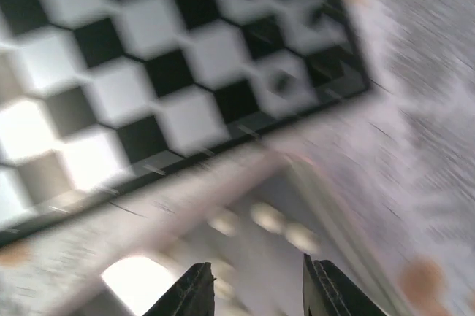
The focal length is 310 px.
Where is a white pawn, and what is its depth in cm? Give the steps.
Pixel: (268, 217)
Opposite edges: (251, 206), (283, 228)
Size in the image = sqrt((283 - 251)**2 + (228 - 206)**2) = 39 px
Actual size ~ 2.8 cm
Depth = focal length * actual size / size in the image = 310 * 2.8 / 39 = 22.3 cm
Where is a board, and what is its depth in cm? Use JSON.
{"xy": [115, 82], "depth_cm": 19.2}
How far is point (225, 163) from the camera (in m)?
0.220
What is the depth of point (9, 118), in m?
0.186
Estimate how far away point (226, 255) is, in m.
0.220
